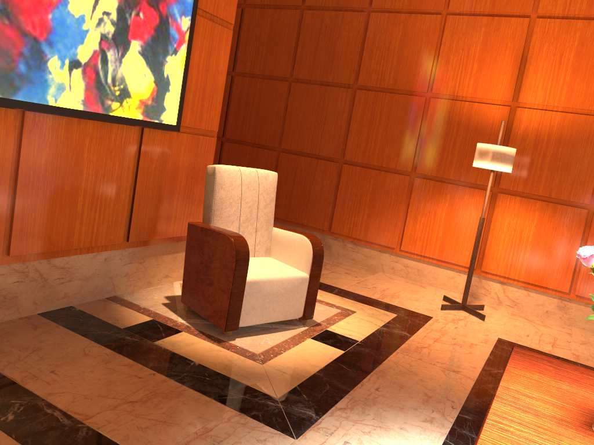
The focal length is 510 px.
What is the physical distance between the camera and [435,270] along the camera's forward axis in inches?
202

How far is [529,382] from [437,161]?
3517mm

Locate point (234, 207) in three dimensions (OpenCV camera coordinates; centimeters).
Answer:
(-41, 3, 339)

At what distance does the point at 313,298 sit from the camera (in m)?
3.45

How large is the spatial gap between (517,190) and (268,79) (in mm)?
2982

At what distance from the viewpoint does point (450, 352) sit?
3419mm

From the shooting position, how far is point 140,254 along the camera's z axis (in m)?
3.52

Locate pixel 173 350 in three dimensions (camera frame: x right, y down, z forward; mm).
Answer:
(-656, 791, 2737)

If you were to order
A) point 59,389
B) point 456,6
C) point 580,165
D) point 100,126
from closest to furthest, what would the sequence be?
point 59,389 < point 100,126 < point 580,165 < point 456,6

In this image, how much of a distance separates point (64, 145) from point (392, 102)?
341cm

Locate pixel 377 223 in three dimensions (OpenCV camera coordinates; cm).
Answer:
(84, 23, 537)

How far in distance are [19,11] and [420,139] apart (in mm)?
3766

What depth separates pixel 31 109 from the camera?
2.51m

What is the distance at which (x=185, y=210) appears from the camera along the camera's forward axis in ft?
12.4

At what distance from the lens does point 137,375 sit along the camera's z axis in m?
2.41

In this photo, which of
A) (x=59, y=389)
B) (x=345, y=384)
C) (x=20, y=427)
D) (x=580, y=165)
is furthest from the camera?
(x=580, y=165)

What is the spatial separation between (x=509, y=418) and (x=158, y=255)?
108 inches

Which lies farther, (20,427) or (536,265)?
(536,265)

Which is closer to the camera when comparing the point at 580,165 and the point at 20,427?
the point at 20,427

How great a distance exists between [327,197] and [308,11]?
2.08 metres

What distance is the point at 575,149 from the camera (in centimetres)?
449

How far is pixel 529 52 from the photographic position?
4644mm

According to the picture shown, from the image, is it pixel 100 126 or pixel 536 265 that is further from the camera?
pixel 536 265
